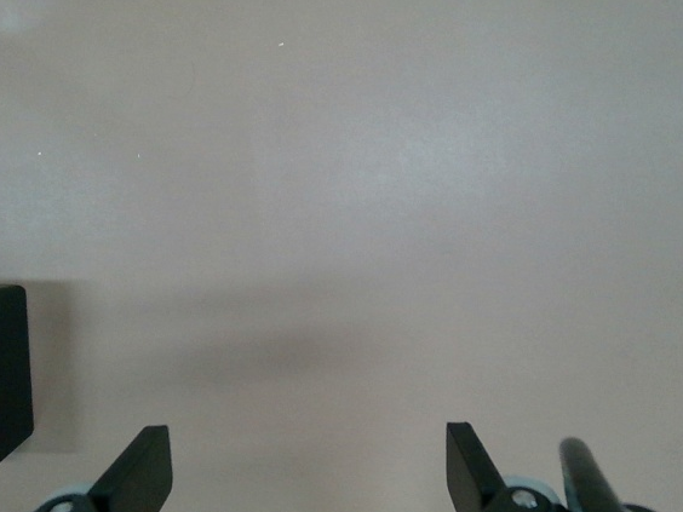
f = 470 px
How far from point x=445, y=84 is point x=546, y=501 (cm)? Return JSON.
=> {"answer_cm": 58.0}
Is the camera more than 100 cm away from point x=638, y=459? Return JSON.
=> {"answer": false}
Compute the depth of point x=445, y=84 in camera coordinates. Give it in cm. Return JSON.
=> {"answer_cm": 60.6}
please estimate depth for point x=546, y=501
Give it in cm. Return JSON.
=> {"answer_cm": 10.3}
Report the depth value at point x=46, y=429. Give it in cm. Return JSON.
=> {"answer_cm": 67.1}
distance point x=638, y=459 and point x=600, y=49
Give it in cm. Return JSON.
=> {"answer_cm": 55.6}
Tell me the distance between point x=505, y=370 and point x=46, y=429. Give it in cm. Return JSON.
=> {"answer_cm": 66.1}
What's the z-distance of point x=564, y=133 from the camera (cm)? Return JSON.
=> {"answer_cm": 60.7}
